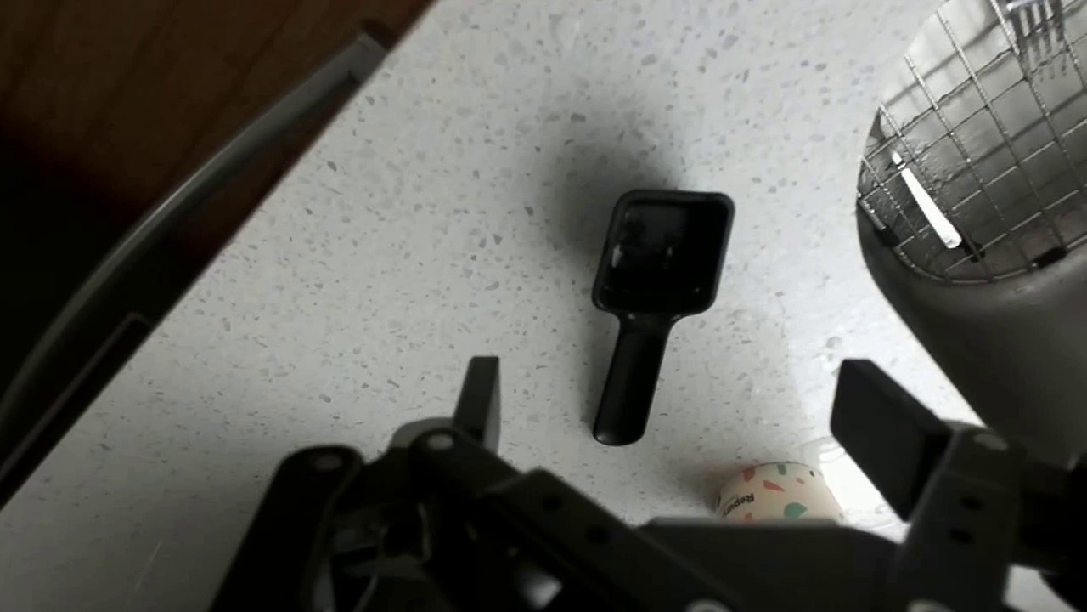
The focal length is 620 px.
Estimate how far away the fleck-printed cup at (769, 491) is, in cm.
29.6
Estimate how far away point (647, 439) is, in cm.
30.3
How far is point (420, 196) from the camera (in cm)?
22.3
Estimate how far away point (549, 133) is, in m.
0.209
